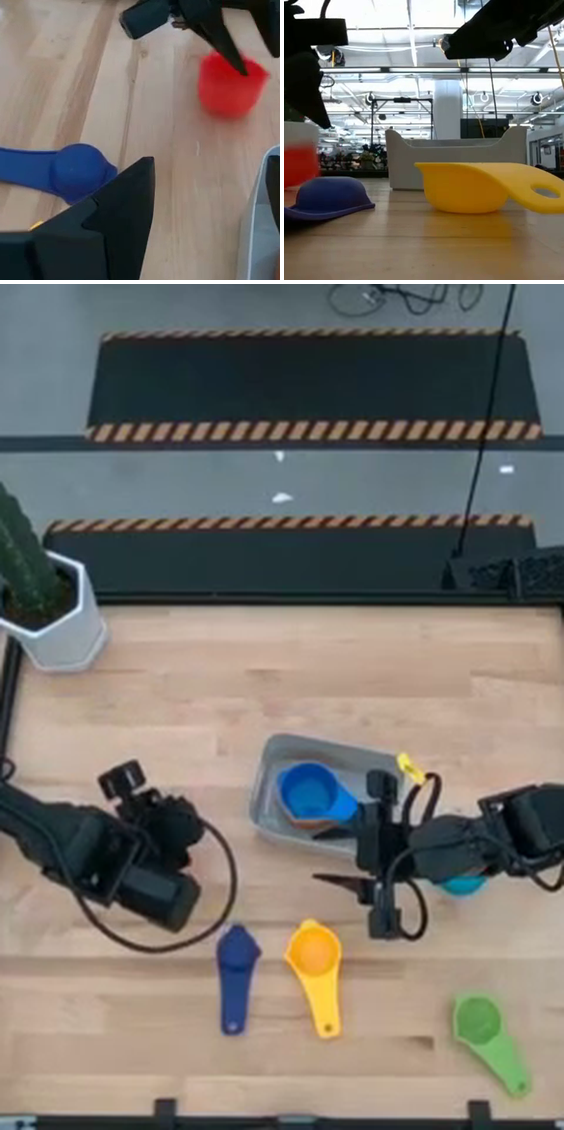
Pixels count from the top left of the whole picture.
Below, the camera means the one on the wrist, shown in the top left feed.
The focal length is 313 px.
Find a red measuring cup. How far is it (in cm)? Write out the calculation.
Location: (231, 85)
Edges: (198, 81), (262, 93)
Apparent size = sqrt((262 - 198)^2 + (93 - 81)^2) = 65 px
Actual size: about 6.9 cm
Distance from the camera = focal length * actual size / apparent size = 313 * 6.9 / 65 = 33.2 cm
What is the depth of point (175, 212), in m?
0.269
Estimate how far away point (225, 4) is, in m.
0.527
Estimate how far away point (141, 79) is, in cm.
38.0
